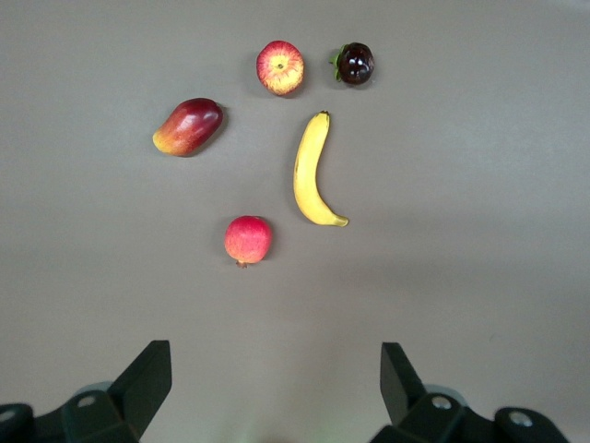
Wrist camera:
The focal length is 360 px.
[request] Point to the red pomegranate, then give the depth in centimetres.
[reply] [249, 240], 57 centimeters
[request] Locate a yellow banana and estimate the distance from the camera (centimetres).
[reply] [312, 171], 58 centimeters
